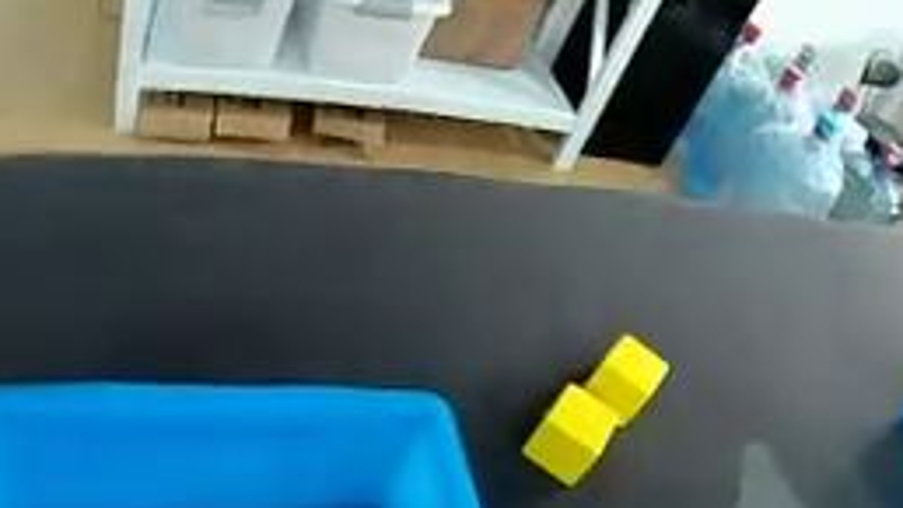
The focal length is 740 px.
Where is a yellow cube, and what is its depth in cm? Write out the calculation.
Location: (575, 429)
Opposite edges: (547, 468), (598, 401)
Apparent size = √((598 − 547)² + (468 − 401)²) = 84 px
Actual size ≈ 3.9 cm
Distance = focal length × actual size ÷ apparent size = 740 × 3.9 ÷ 84 = 34.4 cm
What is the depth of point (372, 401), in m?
0.251
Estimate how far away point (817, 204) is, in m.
1.734
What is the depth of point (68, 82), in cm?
141.4
